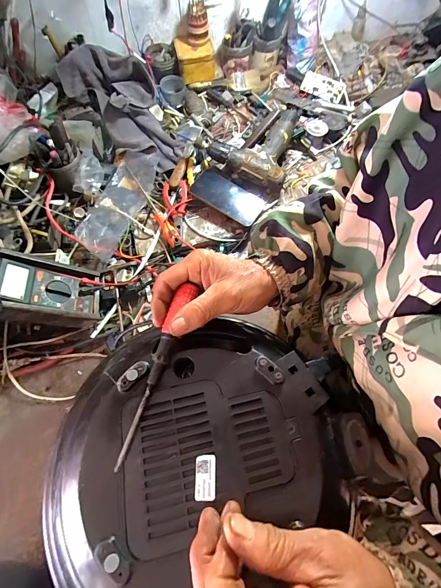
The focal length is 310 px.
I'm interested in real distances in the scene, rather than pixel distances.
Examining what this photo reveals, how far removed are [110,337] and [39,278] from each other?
16.5 cm

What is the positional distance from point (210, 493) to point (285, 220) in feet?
0.845

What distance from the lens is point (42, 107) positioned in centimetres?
78.0

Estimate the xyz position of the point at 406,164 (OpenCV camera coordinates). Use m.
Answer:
(0.158, -0.111, 0.254)

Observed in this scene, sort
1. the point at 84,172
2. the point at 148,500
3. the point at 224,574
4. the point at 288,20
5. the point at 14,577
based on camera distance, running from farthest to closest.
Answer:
1. the point at 288,20
2. the point at 84,172
3. the point at 14,577
4. the point at 148,500
5. the point at 224,574

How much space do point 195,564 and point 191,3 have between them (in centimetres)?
114.9

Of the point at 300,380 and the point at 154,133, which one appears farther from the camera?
the point at 154,133

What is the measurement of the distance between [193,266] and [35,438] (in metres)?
0.464

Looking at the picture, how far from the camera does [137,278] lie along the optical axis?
634 millimetres

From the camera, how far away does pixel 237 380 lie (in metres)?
0.298

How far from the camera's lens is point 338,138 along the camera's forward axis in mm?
789

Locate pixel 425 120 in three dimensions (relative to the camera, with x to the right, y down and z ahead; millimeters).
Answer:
(163, -138, 235)

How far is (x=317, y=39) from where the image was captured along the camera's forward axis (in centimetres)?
85.8

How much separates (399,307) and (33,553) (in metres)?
0.624

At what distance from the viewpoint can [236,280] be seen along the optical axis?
0.302m

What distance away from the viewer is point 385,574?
7.91 inches

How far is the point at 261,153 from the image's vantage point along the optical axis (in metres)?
0.693

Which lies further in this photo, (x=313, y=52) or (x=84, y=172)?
(x=313, y=52)

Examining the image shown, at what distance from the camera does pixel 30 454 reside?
0.540 m

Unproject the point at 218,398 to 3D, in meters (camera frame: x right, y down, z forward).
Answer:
(-0.001, 0.094, 0.289)

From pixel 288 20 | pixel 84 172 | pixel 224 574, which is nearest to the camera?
pixel 224 574

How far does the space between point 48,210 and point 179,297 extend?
46.9 cm

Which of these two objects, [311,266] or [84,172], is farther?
[84,172]
